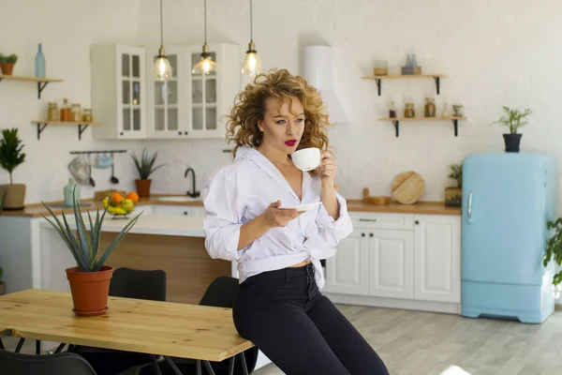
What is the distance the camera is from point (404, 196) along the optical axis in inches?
268

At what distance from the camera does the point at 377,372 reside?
256 cm

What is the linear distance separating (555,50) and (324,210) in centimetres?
423

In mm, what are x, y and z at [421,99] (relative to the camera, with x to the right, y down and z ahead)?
(1219, -758, 6895)

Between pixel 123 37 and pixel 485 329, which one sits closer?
pixel 485 329

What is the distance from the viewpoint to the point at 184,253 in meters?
5.27

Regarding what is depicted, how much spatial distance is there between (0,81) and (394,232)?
345 cm

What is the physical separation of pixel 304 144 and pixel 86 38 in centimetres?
498

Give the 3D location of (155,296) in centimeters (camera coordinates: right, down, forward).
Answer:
(-59, 51, 374)

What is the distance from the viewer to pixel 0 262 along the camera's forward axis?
629 centimetres

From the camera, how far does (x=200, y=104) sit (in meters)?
7.47

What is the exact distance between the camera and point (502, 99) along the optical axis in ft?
21.6

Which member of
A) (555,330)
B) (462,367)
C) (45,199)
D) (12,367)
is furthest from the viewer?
(45,199)

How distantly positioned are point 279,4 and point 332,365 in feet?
17.9

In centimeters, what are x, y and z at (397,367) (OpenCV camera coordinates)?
(71, 110, 487)

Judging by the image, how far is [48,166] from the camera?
23.1 feet

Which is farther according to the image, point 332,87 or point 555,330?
point 332,87

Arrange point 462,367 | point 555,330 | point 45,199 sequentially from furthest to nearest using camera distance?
point 45,199 > point 555,330 > point 462,367

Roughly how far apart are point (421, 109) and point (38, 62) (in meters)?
3.29

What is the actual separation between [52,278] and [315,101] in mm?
3672

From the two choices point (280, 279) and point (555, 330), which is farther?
point (555, 330)

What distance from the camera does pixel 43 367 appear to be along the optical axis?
7.88 feet

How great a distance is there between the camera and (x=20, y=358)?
2.42m
